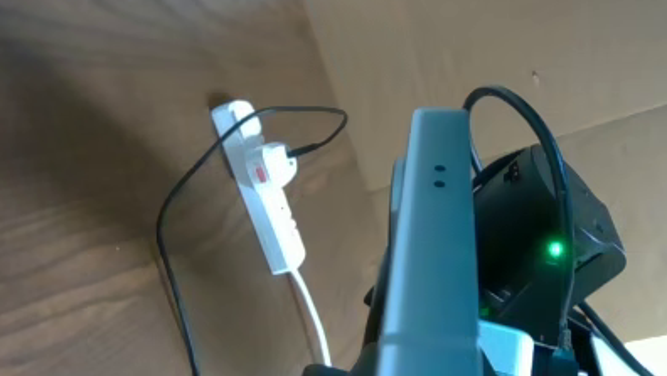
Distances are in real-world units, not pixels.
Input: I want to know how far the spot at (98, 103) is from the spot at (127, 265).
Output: 13.7 centimeters
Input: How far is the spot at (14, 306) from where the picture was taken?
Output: 37.1 centimeters
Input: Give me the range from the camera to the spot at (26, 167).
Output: 40.7 centimeters
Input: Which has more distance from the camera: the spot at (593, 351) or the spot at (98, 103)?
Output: the spot at (98, 103)
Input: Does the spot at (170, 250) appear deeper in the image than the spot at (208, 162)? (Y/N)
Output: N
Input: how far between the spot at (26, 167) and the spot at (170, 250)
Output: 14.4 centimeters
